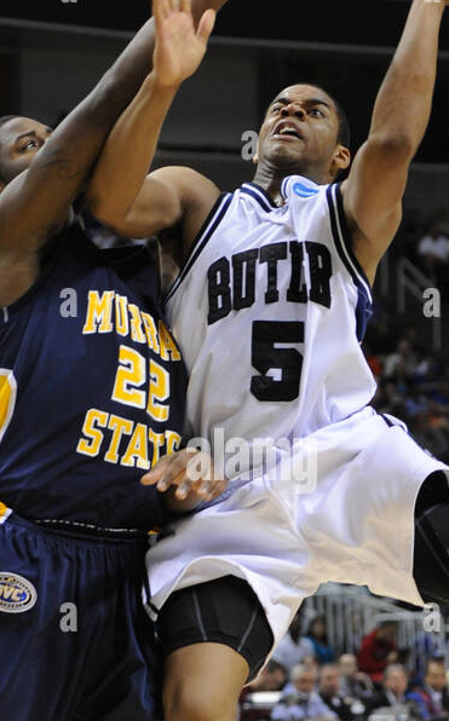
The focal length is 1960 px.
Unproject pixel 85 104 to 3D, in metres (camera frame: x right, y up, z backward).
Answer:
(-0.31, 0.56, -4.37)

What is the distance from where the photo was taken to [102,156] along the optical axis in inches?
172

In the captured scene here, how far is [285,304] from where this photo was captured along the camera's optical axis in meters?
4.68

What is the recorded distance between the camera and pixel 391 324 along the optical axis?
2576 centimetres

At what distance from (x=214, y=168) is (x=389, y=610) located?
871 cm

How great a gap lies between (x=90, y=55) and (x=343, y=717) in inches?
541

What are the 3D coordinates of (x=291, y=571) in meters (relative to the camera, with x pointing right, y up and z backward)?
(0.16, -0.49, -4.54)

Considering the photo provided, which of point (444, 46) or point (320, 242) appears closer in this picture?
point (320, 242)

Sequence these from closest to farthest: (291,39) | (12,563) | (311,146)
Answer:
(12,563) < (311,146) < (291,39)

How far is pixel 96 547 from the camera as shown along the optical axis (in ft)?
14.5

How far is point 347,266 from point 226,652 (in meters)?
1.03

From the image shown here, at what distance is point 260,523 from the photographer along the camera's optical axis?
4.51m

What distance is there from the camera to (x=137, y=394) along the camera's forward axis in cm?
451

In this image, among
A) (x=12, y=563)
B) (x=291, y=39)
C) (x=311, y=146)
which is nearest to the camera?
(x=12, y=563)

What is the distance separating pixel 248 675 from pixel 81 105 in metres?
1.35

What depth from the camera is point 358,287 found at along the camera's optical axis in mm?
4815

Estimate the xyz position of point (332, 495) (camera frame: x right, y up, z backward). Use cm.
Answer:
(25, -31, -456)

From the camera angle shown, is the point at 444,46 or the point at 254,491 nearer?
the point at 254,491

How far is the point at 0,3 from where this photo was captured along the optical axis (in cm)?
2340

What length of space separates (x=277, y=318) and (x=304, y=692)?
386 inches

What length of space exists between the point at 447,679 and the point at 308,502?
1166 cm

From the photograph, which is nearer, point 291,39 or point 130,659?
point 130,659

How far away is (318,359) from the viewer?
4692mm
